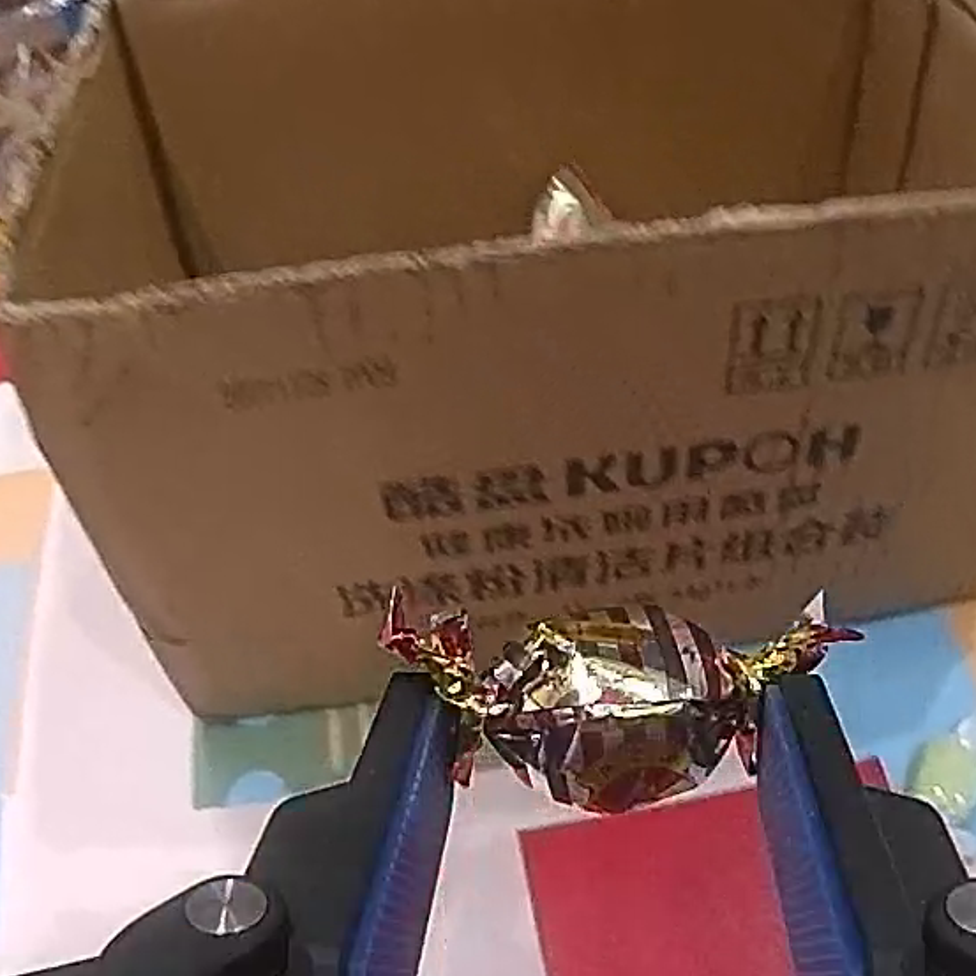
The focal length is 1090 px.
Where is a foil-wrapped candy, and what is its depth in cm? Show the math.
Location: (611, 708)
Edge pixels: (619, 811), (622, 606)
Apparent size = sqrt((622 - 619)^2 + (811 - 606)^2) = 205 px
Physical size ≈ 2.2 cm
Depth = focal length * physical size / apparent size = 1090 * 2.2 / 205 = 11.7 cm
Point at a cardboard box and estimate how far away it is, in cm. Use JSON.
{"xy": [297, 350], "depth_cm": 18.8}
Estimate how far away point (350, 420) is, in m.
0.204
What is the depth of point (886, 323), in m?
0.210
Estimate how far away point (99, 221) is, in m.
0.244
